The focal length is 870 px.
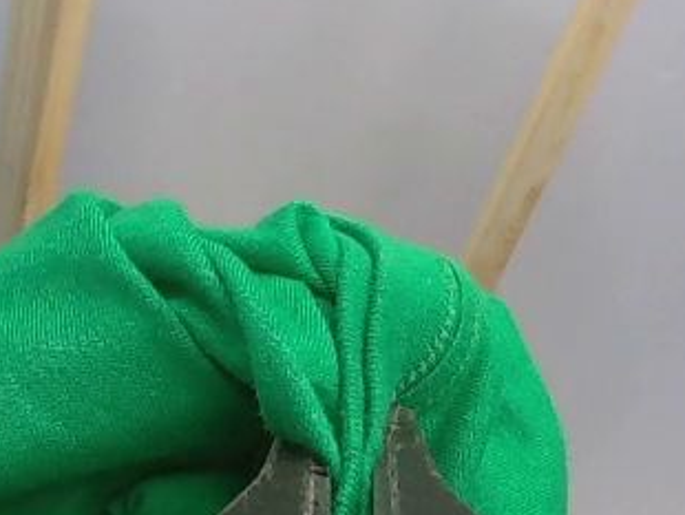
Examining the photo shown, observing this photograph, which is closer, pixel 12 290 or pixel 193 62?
pixel 12 290

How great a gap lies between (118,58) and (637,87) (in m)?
0.320

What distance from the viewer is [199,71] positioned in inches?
21.86

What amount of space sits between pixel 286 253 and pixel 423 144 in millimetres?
429

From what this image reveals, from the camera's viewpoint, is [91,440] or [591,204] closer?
[91,440]

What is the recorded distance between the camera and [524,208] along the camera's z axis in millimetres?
466

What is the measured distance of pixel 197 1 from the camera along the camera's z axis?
0.539 m

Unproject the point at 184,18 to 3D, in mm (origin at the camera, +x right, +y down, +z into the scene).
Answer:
(-96, -146, 545)

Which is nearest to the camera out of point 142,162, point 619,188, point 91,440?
point 91,440

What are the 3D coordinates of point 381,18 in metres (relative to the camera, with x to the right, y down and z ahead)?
(0.023, -0.141, 0.526)

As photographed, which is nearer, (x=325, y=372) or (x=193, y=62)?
(x=325, y=372)

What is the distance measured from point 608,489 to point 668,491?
4.2 centimetres

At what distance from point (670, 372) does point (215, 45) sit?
0.367 meters

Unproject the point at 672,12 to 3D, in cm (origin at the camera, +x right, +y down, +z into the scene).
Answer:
(18.6, -13.7, 49.1)

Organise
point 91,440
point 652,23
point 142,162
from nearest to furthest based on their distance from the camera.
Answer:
point 91,440, point 652,23, point 142,162

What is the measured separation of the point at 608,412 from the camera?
0.599 m

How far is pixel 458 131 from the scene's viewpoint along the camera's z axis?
0.542 metres

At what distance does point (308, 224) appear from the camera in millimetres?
137

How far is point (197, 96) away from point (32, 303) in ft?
1.510

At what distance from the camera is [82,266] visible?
0.119 m

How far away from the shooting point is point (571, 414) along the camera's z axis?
0.605 m

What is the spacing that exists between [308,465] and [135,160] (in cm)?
50.2

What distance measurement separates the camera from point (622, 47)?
50.5 centimetres
